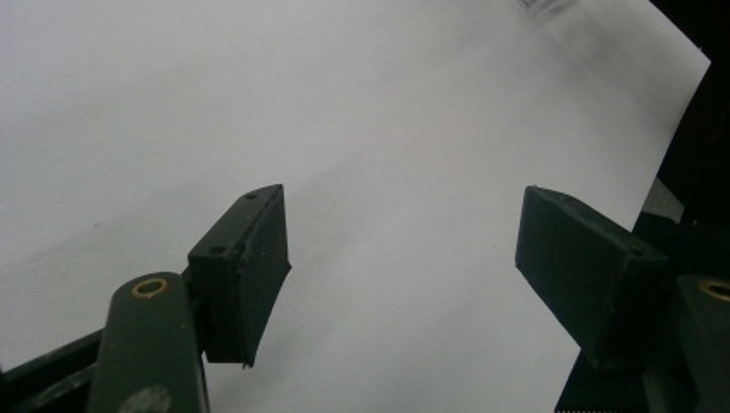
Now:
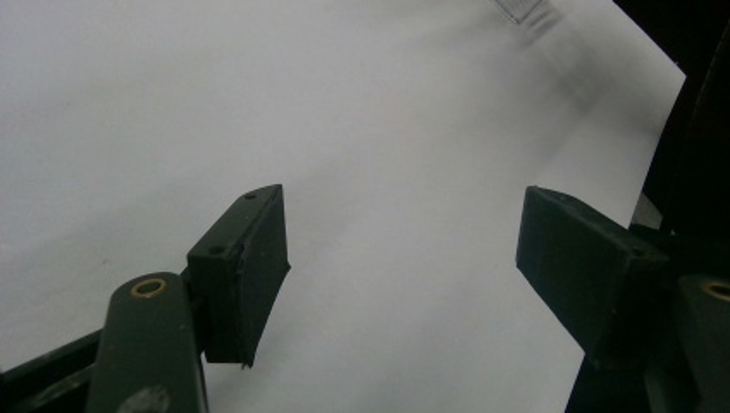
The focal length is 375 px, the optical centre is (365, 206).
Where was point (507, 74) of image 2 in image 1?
[514, 61]
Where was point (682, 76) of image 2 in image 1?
[706, 62]
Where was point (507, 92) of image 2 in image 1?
[513, 79]
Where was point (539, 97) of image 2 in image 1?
[548, 84]
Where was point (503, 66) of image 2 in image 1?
[511, 52]
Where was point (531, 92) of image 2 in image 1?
[539, 79]
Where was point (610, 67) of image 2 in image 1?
[626, 55]
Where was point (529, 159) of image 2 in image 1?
[535, 149]
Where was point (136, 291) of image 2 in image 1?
on the gripper
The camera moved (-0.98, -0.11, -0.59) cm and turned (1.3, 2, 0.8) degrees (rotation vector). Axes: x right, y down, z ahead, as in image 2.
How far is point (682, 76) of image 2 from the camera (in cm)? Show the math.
In image 1: (706, 62)
Lens distortion: small
Without the rotation = (706, 62) rotated by (-1.3, -2, -0.8) degrees = (678, 71)
Parallax in y = 71 - 76 = -5 px, too small to triangulate
Depth ≈ 44.5 cm
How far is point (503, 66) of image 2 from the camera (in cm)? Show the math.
In image 1: (511, 52)
Lens distortion: small
Without the rotation = (511, 52) rotated by (-1.3, -2, -0.8) degrees = (493, 62)
Parallax in x = 493 - 503 = -10 px
Pixels from centre = 493 - 365 = 128 px
Depth = (focal length × move right - pixels from centre × move ahead) / parallax = (375 × (-0.98) - 128 × (-0.59)) / (-10) = (-367.5 - (-75.52)) / (-10) = -291.98 / (-10) = 29.2 cm
